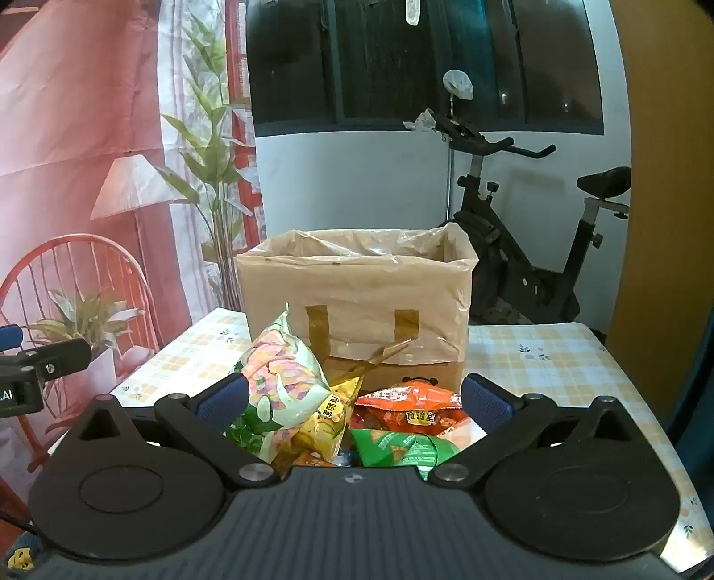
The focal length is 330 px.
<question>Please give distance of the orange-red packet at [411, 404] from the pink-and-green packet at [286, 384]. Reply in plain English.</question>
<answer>That's roughly 13.8 centimetres.</answer>
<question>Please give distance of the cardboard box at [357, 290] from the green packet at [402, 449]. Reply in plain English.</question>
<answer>That's roughly 18.3 centimetres.</answer>
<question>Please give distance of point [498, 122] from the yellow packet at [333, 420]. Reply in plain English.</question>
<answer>That's roughly 181.5 centimetres.</answer>
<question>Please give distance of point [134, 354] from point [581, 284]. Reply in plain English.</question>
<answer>That's roughly 164.8 centimetres.</answer>
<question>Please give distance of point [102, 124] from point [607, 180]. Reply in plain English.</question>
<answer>That's roughly 136.7 centimetres.</answer>
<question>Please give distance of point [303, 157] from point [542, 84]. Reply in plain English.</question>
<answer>That's roughly 123.9 centimetres.</answer>
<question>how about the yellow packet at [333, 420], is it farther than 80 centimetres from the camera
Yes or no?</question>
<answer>No.</answer>
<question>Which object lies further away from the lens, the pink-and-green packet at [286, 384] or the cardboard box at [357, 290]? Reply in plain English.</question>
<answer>The cardboard box is further.</answer>
